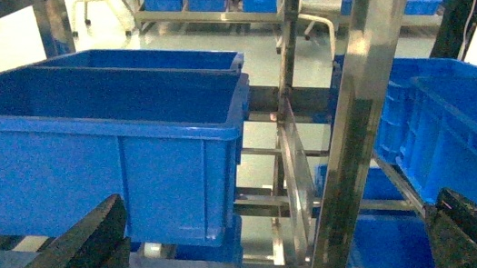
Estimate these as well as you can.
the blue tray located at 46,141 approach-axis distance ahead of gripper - 294 millimeters.
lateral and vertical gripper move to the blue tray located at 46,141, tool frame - 247 millimeters to the left / 172 millimeters down.
